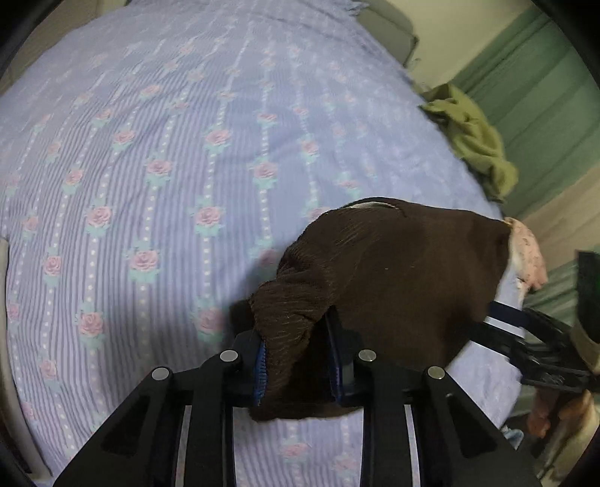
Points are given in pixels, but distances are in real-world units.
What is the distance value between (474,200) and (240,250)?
0.682 m

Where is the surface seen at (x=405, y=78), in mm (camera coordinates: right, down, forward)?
(579, -956, 874)

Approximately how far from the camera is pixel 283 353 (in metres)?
0.097

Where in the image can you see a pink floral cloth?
(529,255)

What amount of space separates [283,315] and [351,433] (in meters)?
0.165

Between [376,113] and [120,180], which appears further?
[376,113]

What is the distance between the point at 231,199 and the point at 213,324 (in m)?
0.105

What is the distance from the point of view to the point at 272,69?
0.966 ft

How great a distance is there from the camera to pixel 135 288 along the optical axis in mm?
137

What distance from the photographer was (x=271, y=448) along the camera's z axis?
0.138m

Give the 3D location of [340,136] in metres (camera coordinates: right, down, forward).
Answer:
(0.060, -0.166, 0.291)

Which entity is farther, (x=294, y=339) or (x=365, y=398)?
(x=294, y=339)

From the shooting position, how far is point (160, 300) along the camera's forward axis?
0.143 m

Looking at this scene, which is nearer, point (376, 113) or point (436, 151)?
point (376, 113)

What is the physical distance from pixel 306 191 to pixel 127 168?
178 mm

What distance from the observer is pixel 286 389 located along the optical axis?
0.106 m

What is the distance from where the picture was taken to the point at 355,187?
26.4 cm

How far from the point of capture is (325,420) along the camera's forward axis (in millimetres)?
163

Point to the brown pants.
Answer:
[394, 270]
